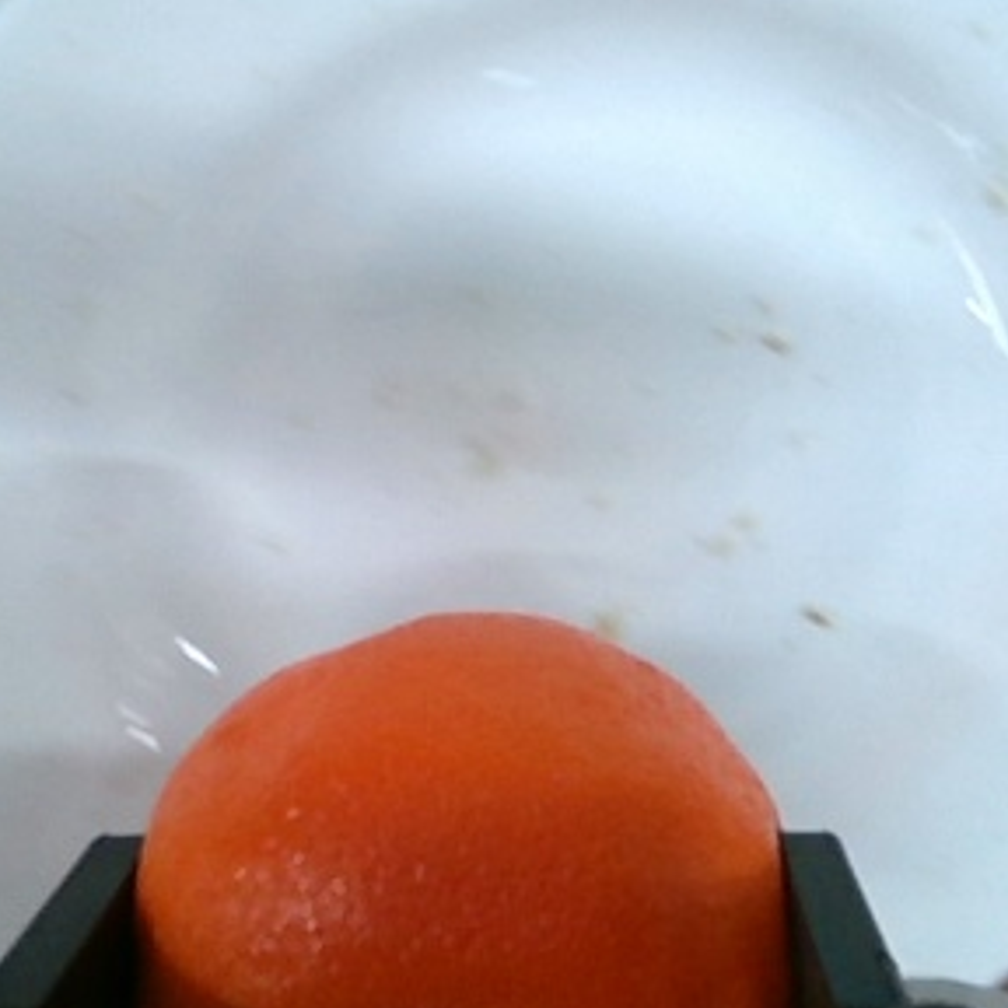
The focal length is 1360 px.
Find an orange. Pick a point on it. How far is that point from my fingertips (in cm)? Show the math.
Where the fingertips would meet: at (465, 887), depth ≈ 16.4 cm
Orange: at (463, 911), depth ≈ 12.7 cm
Forward = object depth − fingertip depth = 12.7 − 16.4 = -3.7 cm
Right of the fingertips ≈ 0.2 cm
Down from the fingertips ≈ -1.2 cm
Straight-line distance = √(forward² + right² + down²) = √((-3.7)² + 0.2² + (-1.2)²) = 3.9 cm
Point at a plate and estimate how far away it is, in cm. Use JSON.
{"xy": [645, 166], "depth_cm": 19.9}
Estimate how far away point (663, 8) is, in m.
0.19
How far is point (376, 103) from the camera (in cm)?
18.4
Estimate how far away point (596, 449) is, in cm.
21.3
